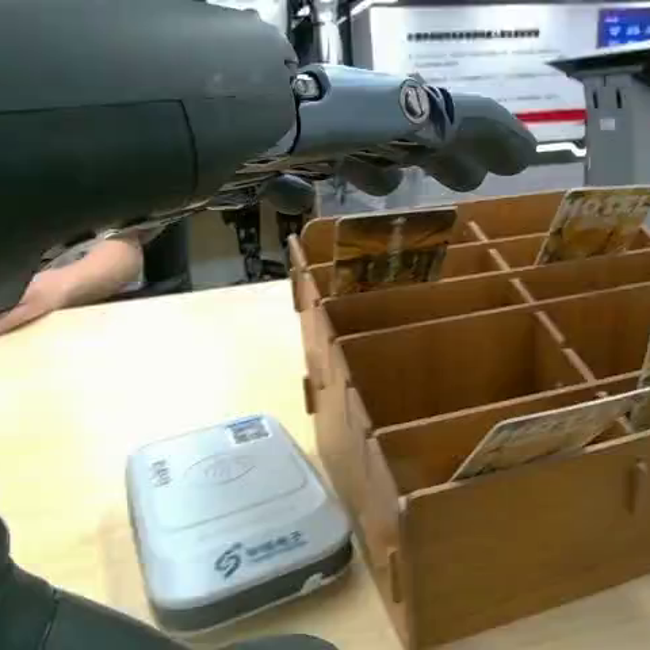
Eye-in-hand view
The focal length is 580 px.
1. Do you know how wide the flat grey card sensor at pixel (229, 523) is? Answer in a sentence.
Edge to edge, the flat grey card sensor at pixel (229, 523) spans 8.2 cm.
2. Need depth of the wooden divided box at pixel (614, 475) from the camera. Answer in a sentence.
The camera is separated from the wooden divided box at pixel (614, 475) by 21.9 cm.
